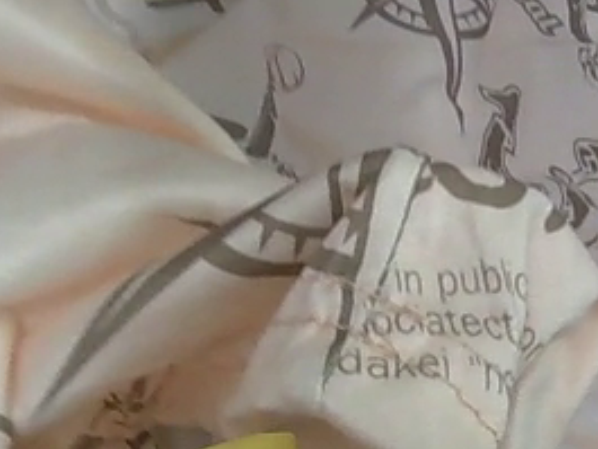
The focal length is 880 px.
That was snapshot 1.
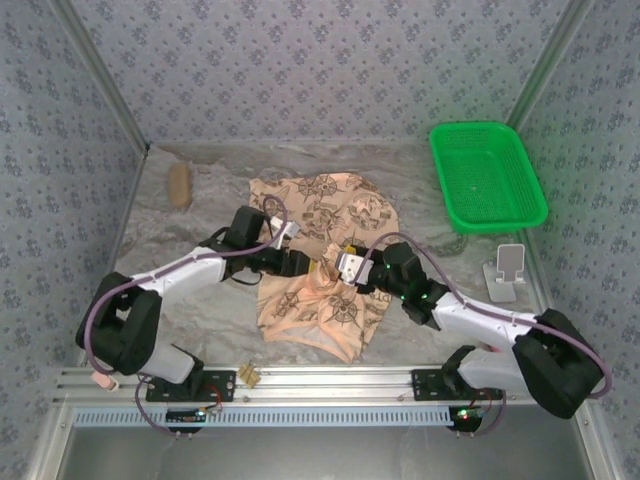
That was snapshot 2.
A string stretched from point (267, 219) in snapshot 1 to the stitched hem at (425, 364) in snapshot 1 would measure 1.3 inches.
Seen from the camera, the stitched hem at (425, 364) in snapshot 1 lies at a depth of 4.6 inches.
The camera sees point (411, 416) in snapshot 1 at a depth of 4.5 inches.
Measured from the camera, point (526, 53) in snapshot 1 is 13.0 inches away.
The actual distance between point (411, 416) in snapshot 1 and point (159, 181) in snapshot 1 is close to 2.4 inches.
